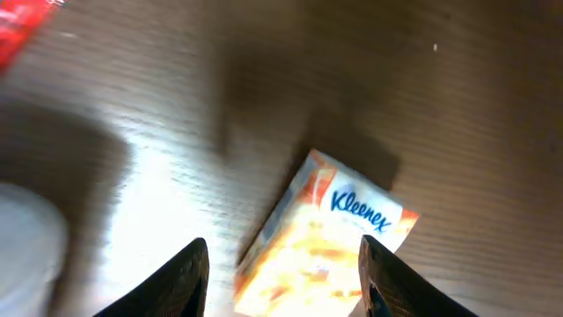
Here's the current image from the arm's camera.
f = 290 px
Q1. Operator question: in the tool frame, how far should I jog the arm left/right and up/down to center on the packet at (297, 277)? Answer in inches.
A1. 0.3 to the right, 1.3 down

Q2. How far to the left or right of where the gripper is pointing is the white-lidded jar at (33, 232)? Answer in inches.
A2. 3.5 to the left

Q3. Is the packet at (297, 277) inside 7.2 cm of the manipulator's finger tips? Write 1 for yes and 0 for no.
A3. 1

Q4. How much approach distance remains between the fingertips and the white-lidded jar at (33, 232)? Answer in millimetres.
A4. 9

